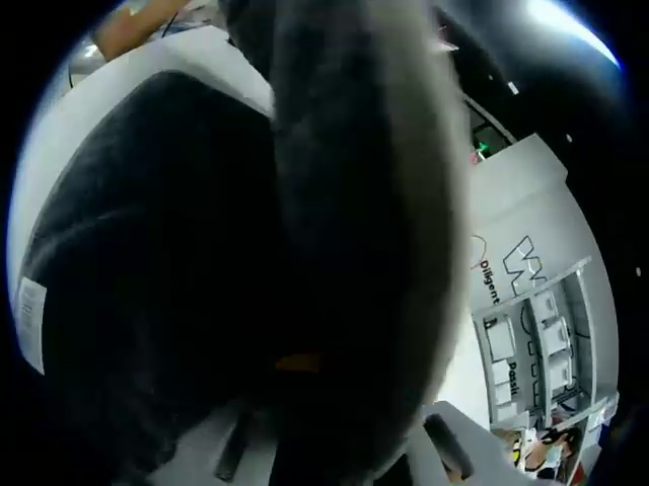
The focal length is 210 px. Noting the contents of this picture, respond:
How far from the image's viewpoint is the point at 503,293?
1853 millimetres

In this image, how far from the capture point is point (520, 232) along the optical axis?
179.5cm

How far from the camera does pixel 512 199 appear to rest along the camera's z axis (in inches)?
72.28

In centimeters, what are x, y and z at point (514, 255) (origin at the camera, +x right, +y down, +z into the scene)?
(203.1, 3.5, 183.6)

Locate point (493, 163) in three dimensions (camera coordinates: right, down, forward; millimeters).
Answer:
(1926, -1102, 1958)

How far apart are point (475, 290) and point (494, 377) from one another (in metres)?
1.061

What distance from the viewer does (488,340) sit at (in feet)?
5.192

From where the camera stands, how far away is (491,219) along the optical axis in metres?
2.028

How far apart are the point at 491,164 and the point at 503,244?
999mm

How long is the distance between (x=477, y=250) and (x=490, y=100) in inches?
107.08

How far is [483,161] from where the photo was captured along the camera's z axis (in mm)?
2049

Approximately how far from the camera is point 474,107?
2649mm

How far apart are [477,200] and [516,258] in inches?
33.13

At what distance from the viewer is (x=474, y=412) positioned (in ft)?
1.267

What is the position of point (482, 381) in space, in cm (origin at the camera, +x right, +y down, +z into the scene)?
(58.0, 51.6, 59.4)

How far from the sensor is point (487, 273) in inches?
80.19
